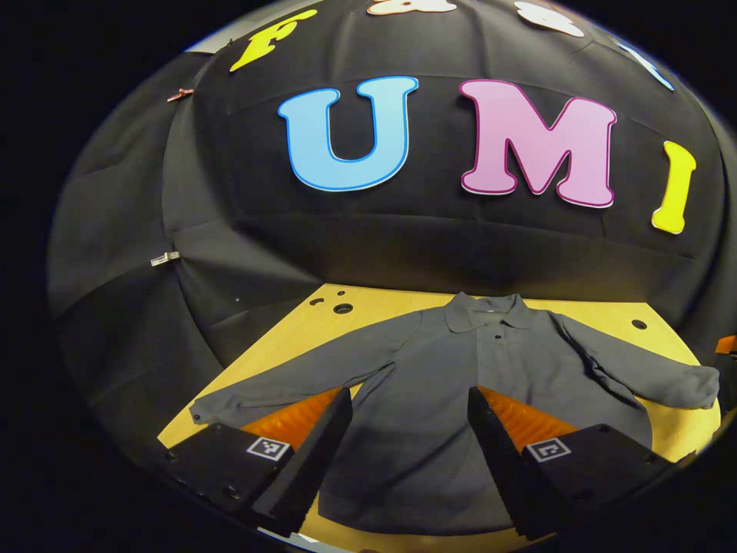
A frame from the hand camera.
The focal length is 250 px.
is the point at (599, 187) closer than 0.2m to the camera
no

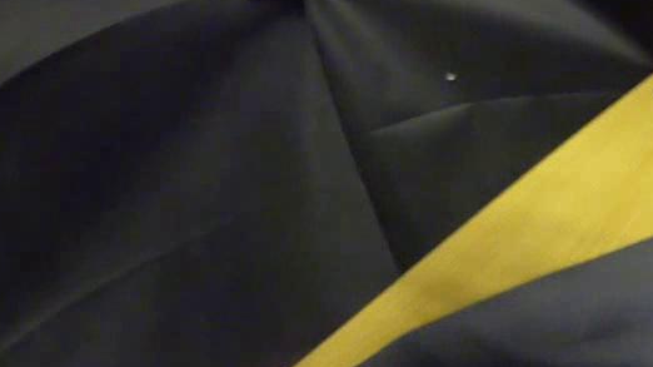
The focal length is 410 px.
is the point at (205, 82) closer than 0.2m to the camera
no

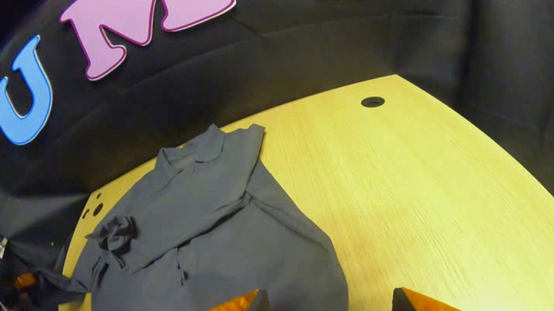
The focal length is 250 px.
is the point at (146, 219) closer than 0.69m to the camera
yes

